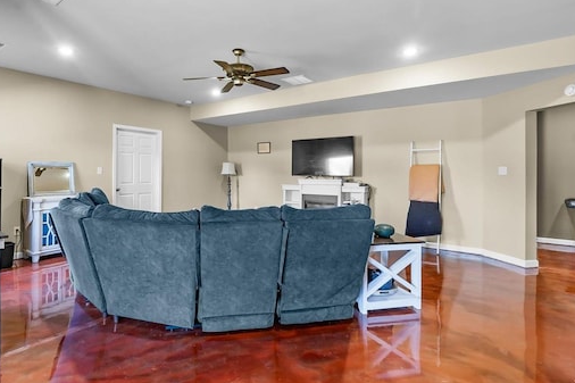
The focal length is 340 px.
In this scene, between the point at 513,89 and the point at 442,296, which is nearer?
the point at 442,296

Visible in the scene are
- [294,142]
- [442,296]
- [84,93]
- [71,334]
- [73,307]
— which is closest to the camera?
[71,334]

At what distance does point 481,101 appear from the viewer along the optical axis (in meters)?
4.94

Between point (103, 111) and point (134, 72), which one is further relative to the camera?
point (103, 111)

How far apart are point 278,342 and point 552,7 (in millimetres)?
3420

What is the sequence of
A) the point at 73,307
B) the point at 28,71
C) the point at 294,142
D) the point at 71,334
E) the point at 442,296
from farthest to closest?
the point at 294,142, the point at 28,71, the point at 442,296, the point at 73,307, the point at 71,334

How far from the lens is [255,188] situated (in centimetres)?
720

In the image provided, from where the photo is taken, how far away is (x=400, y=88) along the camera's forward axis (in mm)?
4372

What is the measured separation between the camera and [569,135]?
584 centimetres

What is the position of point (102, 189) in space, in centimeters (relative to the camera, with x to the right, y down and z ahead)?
(-300, -4, 521)

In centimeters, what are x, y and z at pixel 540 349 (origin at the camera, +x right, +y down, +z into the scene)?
(166, 103, 243)

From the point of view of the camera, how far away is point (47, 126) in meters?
4.48

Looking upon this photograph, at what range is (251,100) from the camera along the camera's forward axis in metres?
5.73

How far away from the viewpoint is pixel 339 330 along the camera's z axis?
2.59 m

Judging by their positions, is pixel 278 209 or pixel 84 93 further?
pixel 84 93

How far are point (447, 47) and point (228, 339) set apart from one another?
3.57 m

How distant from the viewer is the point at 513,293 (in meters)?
3.52

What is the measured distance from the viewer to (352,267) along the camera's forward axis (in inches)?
103

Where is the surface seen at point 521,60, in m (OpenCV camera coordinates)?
(2.45, -1.39, 3.69)

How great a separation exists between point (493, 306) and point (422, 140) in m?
2.86

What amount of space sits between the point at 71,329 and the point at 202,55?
2967 millimetres

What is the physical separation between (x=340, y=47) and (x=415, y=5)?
0.99 m

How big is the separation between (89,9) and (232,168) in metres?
4.61
